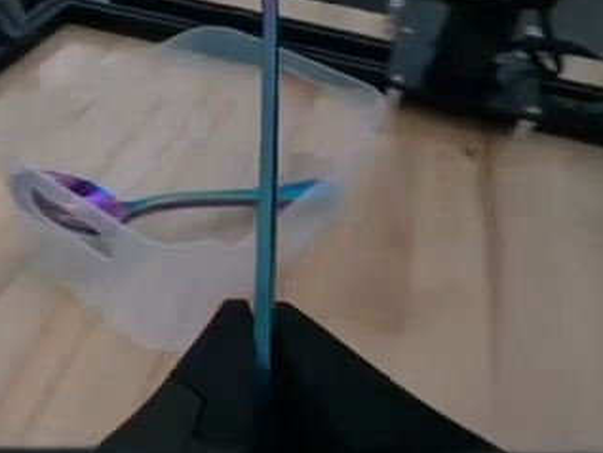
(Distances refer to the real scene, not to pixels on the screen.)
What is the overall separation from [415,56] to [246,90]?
0.15m

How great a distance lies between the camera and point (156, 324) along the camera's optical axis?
31.3 centimetres

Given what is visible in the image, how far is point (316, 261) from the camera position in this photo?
0.37m

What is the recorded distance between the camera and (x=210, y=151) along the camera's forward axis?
1.442 ft

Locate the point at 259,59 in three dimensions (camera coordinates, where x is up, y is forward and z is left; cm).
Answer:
(14.7, 54.8, 3.9)

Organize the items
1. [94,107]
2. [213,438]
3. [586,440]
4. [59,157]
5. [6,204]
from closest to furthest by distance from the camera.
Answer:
[213,438] → [586,440] → [6,204] → [59,157] → [94,107]

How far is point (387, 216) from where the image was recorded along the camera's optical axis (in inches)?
16.52

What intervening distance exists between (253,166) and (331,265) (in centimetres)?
10.3

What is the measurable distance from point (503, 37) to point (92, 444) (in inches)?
16.82

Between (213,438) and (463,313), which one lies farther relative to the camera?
(463,313)

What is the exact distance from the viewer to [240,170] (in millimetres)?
430

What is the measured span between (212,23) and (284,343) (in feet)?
1.81

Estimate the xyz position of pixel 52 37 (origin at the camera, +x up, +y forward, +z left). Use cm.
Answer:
(17.1, 52.9, 22.4)

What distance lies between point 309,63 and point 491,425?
13.08 inches

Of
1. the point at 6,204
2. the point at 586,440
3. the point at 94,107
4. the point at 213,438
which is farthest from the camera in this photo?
the point at 94,107

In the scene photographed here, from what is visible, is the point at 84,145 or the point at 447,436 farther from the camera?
the point at 84,145

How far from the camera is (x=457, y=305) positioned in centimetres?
36.9

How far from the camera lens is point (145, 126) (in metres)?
0.45

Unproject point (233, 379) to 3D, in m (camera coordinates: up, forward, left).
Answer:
(-0.018, 0.074, 0.008)

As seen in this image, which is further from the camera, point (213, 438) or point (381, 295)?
point (381, 295)

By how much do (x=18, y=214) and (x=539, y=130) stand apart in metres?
0.42

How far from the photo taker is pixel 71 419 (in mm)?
264

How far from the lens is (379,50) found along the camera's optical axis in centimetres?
58.1
